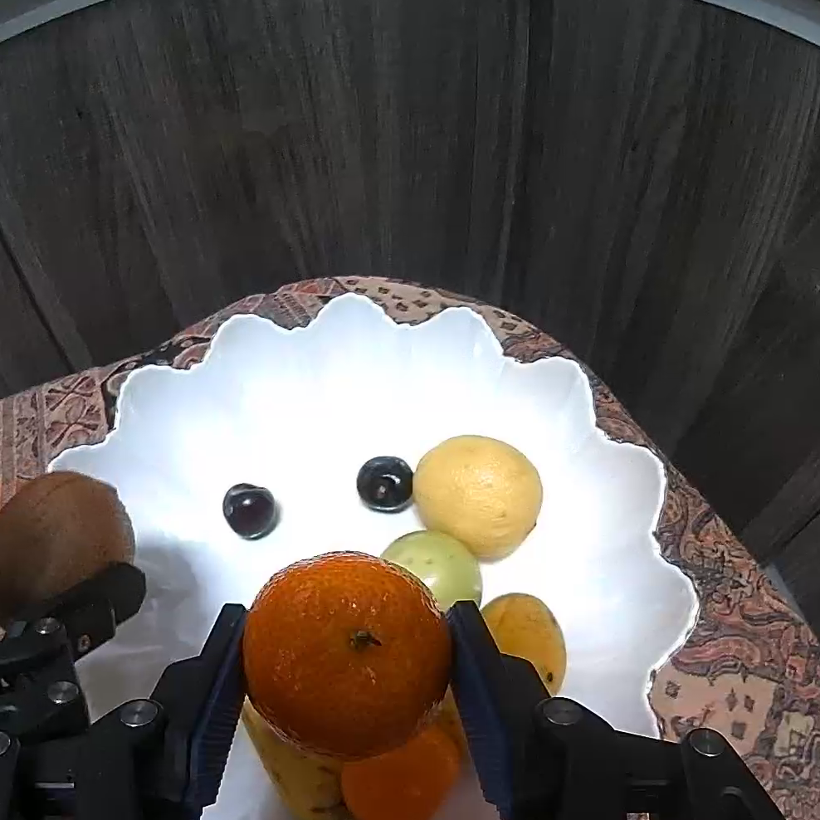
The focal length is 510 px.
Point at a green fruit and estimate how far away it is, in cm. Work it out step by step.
Pixel: (439, 558)
Endpoints: (404, 535), (480, 599)
Size in the image = sqrt((480 - 404)**2 + (599 - 535)**2) = 99 px
True size ~ 4.1 cm
Depth = focal length * true size / size in the image = 510 * 4.1 / 99 = 21.1 cm
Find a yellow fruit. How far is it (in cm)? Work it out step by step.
Pixel: (475, 490)
Endpoints: (421, 460), (534, 523)
Size in the image = sqrt((534 - 421)**2 + (523 - 460)**2) = 129 px
True size ~ 5.8 cm
Depth = focal length * true size / size in the image = 510 * 5.8 / 129 = 22.9 cm
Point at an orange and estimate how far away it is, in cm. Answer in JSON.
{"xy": [347, 644], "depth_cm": 9.5}
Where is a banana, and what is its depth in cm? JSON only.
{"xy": [305, 779], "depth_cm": 16.9}
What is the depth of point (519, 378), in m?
0.242
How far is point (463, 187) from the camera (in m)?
0.407
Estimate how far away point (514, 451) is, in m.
0.219
